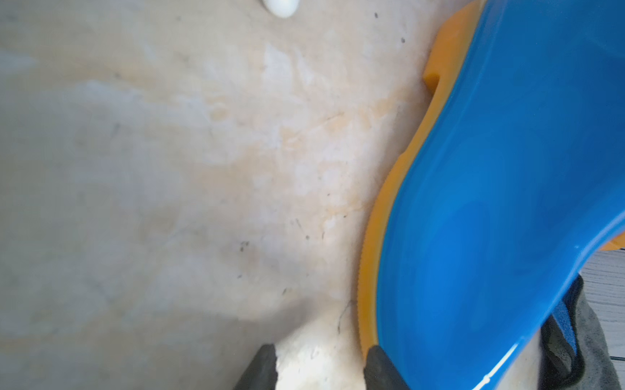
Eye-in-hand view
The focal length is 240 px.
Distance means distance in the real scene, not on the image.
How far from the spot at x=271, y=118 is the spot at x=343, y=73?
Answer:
5 cm.
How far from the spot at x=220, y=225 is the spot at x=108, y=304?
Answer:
4 cm.
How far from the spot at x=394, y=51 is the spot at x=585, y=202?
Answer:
11 cm.
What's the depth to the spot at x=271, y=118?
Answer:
10 cm.
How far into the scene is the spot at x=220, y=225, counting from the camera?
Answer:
8 cm.
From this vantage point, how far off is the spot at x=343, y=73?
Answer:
12 cm.
